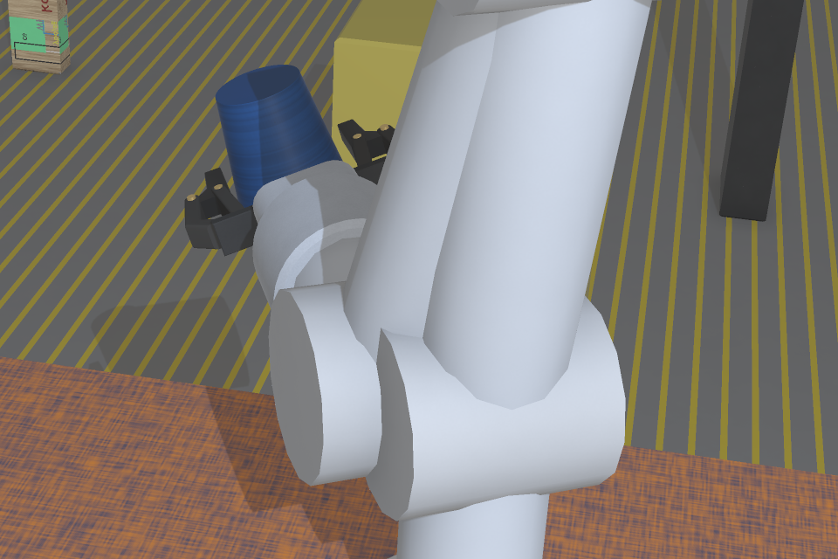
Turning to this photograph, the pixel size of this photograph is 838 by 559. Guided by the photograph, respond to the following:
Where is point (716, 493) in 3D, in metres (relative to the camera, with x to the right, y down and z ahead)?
(0.151, 0.109, 0.830)

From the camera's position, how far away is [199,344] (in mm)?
2160

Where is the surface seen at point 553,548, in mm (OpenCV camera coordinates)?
(65, 129, 784)

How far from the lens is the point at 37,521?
2.564ft

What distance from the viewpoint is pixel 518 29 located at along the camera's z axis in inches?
19.74

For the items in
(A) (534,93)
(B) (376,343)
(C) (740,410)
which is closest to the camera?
(A) (534,93)

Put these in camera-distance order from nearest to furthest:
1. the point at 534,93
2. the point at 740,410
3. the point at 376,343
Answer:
the point at 534,93
the point at 376,343
the point at 740,410

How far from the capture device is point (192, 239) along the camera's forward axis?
2.697 ft

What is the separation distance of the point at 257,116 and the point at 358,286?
26.1cm

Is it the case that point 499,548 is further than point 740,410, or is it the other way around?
point 740,410

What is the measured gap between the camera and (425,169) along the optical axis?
0.554 meters

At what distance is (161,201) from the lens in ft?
8.269

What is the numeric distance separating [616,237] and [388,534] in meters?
1.746

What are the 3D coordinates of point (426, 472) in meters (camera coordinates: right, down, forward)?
(0.003, 0.070, 0.591)

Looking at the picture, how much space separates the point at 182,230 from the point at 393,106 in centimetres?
92.9

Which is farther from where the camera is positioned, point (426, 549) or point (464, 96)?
point (426, 549)

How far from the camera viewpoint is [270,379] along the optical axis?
6.873 feet

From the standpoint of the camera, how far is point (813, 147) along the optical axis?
283.0 cm

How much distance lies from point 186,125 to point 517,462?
223.8 cm

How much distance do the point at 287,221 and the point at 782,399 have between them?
149.6 centimetres

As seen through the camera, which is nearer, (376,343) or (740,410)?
(376,343)

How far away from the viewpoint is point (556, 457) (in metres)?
0.609

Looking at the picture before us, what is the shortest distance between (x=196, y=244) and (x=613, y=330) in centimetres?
147.7
